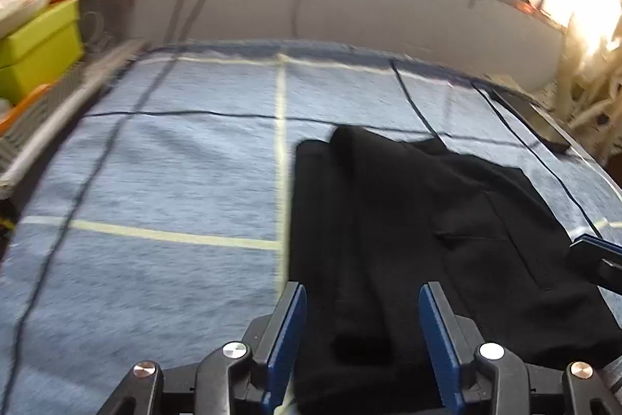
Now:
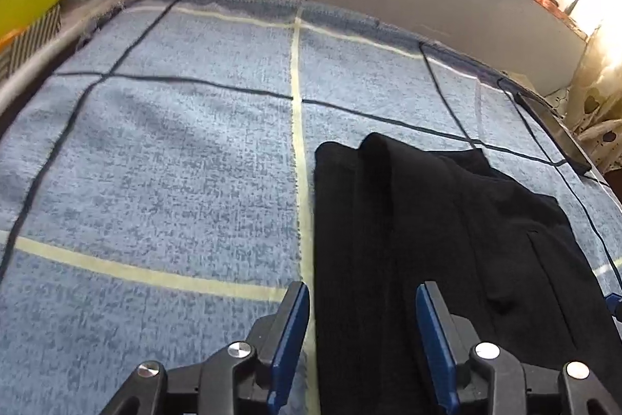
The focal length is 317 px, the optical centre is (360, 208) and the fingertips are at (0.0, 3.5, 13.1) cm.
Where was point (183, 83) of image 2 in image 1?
[192, 115]
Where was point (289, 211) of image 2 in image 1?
[272, 192]
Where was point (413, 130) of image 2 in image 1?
[380, 130]
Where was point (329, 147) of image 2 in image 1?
[305, 143]
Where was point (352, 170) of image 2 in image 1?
[321, 155]
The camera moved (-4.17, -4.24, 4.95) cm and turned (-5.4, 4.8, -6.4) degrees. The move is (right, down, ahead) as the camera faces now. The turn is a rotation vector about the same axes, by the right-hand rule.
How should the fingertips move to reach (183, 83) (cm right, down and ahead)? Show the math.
Match in image 1: (192, 115)
Lens distortion: large, but it has little effect on this depth
Corrected for the turn = (192, 115) rotated by (5.4, -4.8, 6.4) degrees = (164, 54)
Shift in y = 54 − 83 = -29 px
Pixels from centre = 54 − 208 = -154 px
Depth = (focal length × move down − pixels from centre × move ahead) / shift = (317 × (-4.24) − (-154) × 4.95) / (-29) = (-1344.08 − (-762.3)) / (-29) = -581.78 / (-29) = 20.1 cm
Right of the camera ≈ -13.5 cm
Down from the camera ≈ -9.5 cm
Offset = (right, down, depth) − fingertips = (-13.5, -9.5, 20.1) − (0.0, 3.5, 13.1) = (-13.5, -13.0, 7.0) cm
Would closing now pinch that exact spot? no
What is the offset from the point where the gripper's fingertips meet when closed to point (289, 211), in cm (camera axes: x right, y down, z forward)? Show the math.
Match in image 1: (272, 192)
Lens distortion: small
Corrected for the turn = (272, 192) rotated by (5.4, -4.8, 6.4) degrees = (246, 149)
Shift in y = 149 − 211 = -62 px
Pixels from centre = 149 − 208 = -59 px
Depth = (focal length × move down − pixels from centre × move ahead) / shift = (317 × (-4.24) − (-59) × 4.95) / (-62) = (-1344.08 − (-292.05)) / (-62) = -1052.03 / (-62) = 17.0 cm
Right of the camera = (x − centre x) × depth / focal length = (289 − 360) × 17.0 / 317 = -3.8 cm
Down from the camera = (y − centre y) × depth / focal length = (211 − 208) × 17.0 / 317 = 0.2 cm
Offset = (right, down, depth) − fingertips = (-3.8, 0.2, 17.0) − (0.0, 3.5, 13.1) = (-3.8, -3.3, 3.9) cm
Would closing now pinch that exact spot? no
